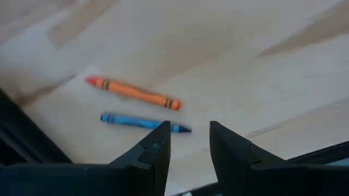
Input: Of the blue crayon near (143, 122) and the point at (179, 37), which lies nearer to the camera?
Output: the point at (179, 37)
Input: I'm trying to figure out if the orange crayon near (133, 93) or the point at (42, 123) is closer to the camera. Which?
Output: the orange crayon near (133, 93)
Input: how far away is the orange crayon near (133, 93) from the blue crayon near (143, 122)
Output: 33 millimeters
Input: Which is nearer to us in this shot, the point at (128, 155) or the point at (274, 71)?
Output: the point at (128, 155)
